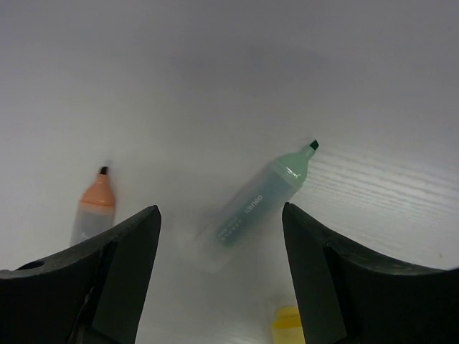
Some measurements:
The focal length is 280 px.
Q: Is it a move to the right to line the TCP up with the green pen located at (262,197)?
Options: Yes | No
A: Yes
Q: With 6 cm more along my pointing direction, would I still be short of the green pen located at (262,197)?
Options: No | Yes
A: No
